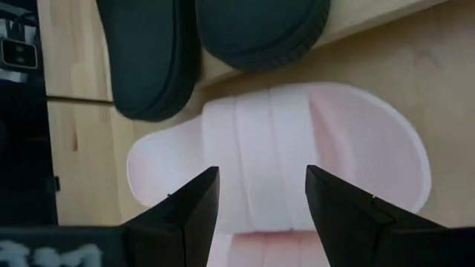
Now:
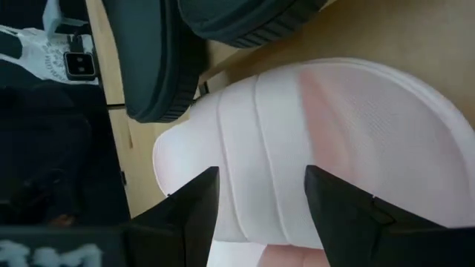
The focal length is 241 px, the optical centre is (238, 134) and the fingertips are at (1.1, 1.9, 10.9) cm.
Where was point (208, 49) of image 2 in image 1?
[203, 64]
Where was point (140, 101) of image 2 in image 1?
[138, 99]
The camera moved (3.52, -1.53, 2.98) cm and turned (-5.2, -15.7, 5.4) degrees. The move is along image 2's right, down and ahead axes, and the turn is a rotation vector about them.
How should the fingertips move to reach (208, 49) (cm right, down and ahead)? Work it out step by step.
Match in image 1: (203, 64)
Lens distortion: small
Without the rotation = (203, 64) rotated by (5.2, 15.7, -5.4) degrees = (262, 41)
Disparity in x = 262 − 208 = 54 px
Pixels from centre = 262 − 238 = 24 px
Depth = (focal length × move right − pixels from centre × move ahead) ÷ disparity = (241 × 3.52 − 24 × 2.98) ÷ 54 = (848.32 − 71.52) ÷ 54 = 776.8 ÷ 54 = 14.4 cm
Right of the camera = (x − centre x) × depth ÷ focal length = (208 − 238) × 14.4 ÷ 241 = -1.8 cm
Down from the camera = (y − centre y) × depth ÷ focal length = (49 − 134) × 14.4 ÷ 241 = -5.1 cm
Offset = (right, down, depth) − fingertips = (-1.8, -5.1, 14.4) − (1.1, 1.9, 10.9) = (-2.9, -7.0, 3.5) cm
If I closed now, would that point be between the fingertips? no
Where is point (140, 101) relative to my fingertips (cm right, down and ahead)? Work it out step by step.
Match in image 1: (138, 99)
Lens distortion: small
Without the rotation = (138, 99) rotated by (5.2, 15.7, -5.4) degrees = (205, 86)
Disparity in x = 205 − 140 = 65 px
Pixels from centre = 205 − 238 = -33 px
Depth = (focal length × move right − pixels from centre × move ahead) ÷ disparity = (241 × 3.52 − (-33) × 2.98) ÷ 65 = (848.32 − (-98.34)) ÷ 65 = 946.66 ÷ 65 = 14.6 cm
Right of the camera = (x − centre x) × depth ÷ focal length = (140 − 238) × 14.6 ÷ 241 = -5.9 cm
Down from the camera = (y − centre y) × depth ÷ focal length = (101 − 134) × 14.6 ÷ 241 = -2.0 cm
Offset = (right, down, depth) − fingertips = (-5.9, -2.0, 14.6) − (1.1, 1.9, 10.9) = (-7.0, -3.9, 3.7) cm
If I closed now, would that point be between the fingertips? no
